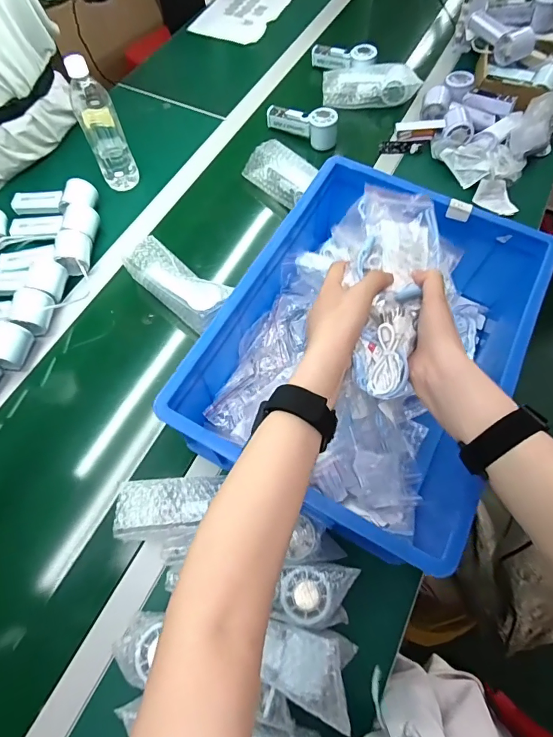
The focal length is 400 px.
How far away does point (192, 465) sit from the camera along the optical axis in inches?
22.21

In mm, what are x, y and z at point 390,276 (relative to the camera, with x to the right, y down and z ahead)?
(106, -86, 376)

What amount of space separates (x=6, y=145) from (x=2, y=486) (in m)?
0.614

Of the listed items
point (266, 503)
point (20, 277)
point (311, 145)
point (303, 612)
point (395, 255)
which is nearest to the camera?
point (266, 503)

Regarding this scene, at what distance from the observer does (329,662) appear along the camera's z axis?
0.426 m

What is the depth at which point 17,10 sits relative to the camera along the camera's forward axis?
0.641m

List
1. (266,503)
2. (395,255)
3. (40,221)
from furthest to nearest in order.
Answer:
(40,221), (395,255), (266,503)

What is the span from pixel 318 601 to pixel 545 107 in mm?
877

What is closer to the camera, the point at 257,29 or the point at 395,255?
the point at 395,255

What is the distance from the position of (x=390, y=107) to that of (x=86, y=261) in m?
0.735

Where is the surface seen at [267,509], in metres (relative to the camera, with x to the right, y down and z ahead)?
(-0.006, 0.095, 0.272)

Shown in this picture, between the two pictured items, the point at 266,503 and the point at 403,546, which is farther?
the point at 403,546

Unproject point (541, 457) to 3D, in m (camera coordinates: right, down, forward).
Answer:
(0.192, 0.065, 0.294)

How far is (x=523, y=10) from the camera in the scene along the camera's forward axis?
34.68 inches

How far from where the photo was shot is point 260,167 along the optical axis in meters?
0.777

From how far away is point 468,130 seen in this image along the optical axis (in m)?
0.804

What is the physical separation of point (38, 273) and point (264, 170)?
0.442m

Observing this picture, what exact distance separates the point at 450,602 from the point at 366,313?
832 mm

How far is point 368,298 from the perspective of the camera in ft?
1.161

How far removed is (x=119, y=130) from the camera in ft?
2.381

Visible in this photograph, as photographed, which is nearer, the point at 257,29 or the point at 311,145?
the point at 311,145

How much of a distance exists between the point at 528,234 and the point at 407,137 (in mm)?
428

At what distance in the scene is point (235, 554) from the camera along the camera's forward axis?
254 mm
